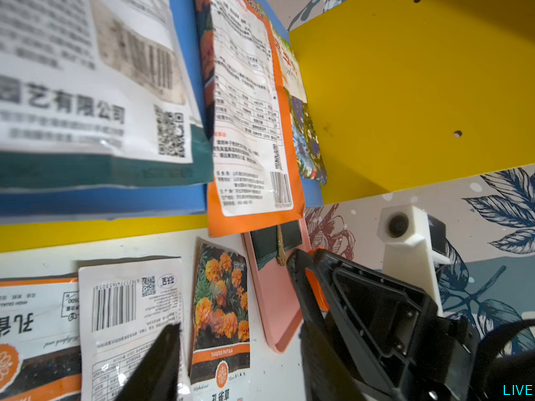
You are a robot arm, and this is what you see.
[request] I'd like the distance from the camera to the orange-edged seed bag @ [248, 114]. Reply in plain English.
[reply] It's 6.1 inches away.
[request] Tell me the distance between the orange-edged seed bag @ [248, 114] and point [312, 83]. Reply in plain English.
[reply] roughly 7.1 inches
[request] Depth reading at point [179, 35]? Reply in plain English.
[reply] I'd say 4.5 inches.
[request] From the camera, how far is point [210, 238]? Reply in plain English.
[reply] Around 13.3 inches.
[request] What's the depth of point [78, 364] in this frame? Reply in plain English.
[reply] Estimated at 7.1 inches.
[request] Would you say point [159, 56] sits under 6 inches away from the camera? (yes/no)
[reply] Yes
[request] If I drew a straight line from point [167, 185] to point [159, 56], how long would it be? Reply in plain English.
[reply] Approximately 1.8 inches.
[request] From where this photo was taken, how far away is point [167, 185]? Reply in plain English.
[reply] I'd say 3.4 inches.
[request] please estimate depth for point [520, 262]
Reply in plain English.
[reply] Around 21.7 inches.
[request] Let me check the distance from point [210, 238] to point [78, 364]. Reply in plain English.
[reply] 7.0 inches or so.
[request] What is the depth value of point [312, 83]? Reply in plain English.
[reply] I'd say 12.0 inches.
